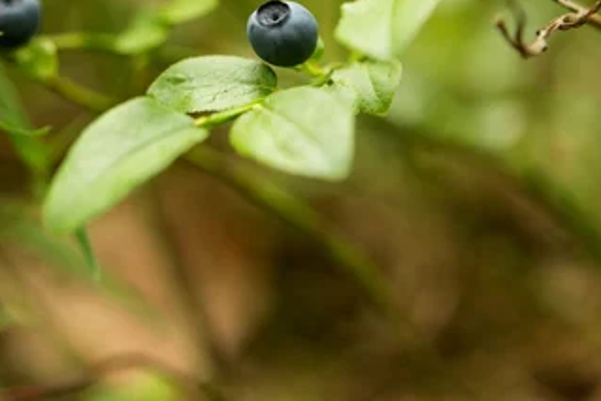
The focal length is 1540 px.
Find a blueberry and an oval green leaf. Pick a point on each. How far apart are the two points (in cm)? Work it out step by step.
Blueberry: pixel (283, 32), depth ≈ 16.4 cm
Oval green leaf: pixel (115, 160), depth ≈ 15.4 cm
Difference in the image plane ≈ 2.1 cm
Depth difference = 16.4 - 15.4 = 1.0 cm
Total distance = √(difference in the image plane² + depth difference²) = √(2.1² + 1.0²) = 2.3 cm
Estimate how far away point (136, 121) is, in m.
0.16
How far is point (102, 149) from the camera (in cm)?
15.5
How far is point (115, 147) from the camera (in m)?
0.16
